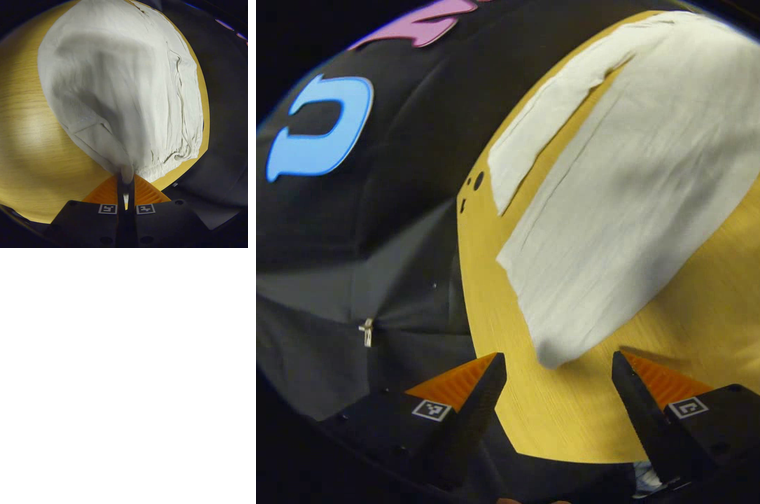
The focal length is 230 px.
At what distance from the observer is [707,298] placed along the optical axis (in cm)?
8.6

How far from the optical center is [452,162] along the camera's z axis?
566 mm

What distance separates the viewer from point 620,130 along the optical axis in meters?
0.170

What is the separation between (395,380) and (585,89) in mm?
882

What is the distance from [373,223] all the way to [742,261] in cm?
74.7

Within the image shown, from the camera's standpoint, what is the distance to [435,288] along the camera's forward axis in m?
0.721

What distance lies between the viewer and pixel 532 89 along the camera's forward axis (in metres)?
0.425

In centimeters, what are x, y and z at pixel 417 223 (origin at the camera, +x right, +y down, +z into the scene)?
(-28.6, -10.2, 66.0)

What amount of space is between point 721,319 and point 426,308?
2.500ft

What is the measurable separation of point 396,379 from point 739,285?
77.6cm

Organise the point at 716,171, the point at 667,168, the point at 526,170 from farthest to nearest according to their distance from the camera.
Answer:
the point at 526,170, the point at 667,168, the point at 716,171

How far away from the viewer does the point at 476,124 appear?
488mm

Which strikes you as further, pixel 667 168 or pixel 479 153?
pixel 479 153

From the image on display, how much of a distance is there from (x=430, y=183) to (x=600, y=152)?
522mm

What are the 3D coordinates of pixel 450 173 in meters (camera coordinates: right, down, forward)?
(-0.173, -0.253, 0.596)

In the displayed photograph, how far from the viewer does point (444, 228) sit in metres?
0.699

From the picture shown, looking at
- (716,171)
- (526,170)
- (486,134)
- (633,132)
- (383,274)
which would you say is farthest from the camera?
(383,274)

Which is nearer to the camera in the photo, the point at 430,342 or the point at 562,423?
the point at 562,423

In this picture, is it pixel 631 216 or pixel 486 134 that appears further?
pixel 486 134

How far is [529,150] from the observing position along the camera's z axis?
1.048 ft

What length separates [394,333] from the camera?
0.633m

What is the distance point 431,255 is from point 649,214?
67.2cm

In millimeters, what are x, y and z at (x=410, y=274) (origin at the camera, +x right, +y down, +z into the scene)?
(-324, 77, 685)
